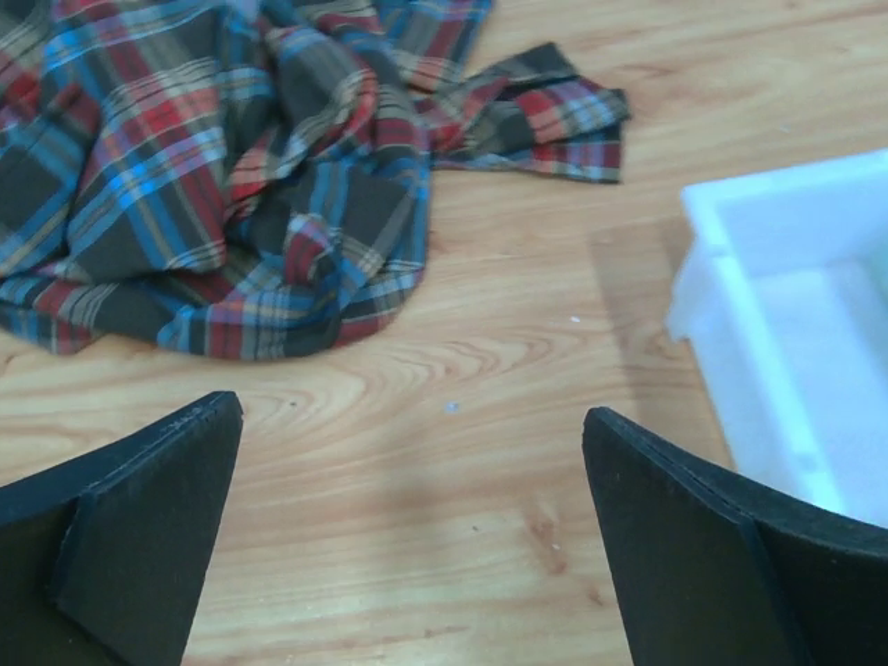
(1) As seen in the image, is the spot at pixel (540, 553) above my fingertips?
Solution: no
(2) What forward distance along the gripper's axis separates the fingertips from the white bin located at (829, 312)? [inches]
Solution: 5.0
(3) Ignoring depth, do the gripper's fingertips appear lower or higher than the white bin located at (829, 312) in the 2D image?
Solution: lower
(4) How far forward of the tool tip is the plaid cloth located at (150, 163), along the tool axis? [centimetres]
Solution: 20.7
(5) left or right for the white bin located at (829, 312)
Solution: right
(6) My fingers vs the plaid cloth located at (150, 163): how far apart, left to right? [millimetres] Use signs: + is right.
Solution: -151
